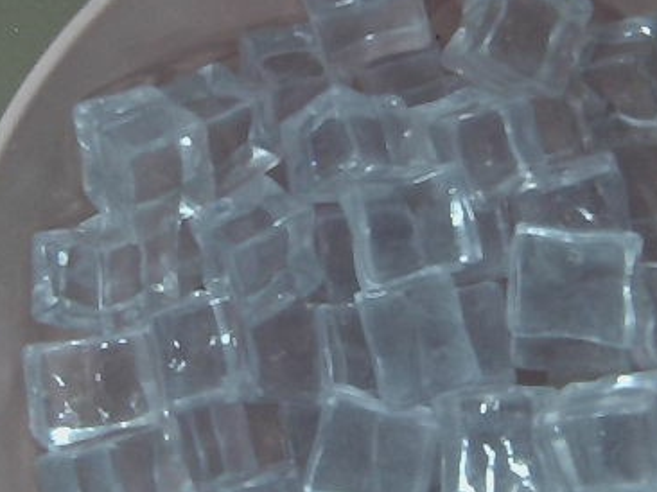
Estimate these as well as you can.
Q: Test: the glassy ice cube at (92, 386) width greater than 0.04 m? Reply YES or NO.
A: NO
Q: How much distance separates the camera from the glassy ice cube at (92, 386)? Use a full sentence.
A: The depth of the glassy ice cube at (92, 386) is 0.171 m.
